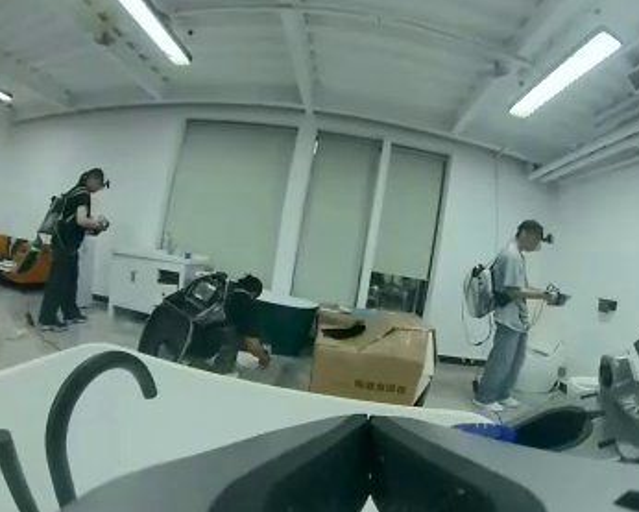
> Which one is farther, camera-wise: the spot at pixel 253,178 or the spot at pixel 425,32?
The spot at pixel 253,178
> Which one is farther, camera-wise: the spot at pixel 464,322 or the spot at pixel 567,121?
The spot at pixel 464,322
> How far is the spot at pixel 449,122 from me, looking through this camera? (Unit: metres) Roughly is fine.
3.1 meters
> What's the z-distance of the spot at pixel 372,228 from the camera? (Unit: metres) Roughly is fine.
3.4 meters
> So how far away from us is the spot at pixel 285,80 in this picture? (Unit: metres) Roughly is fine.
3.1 meters
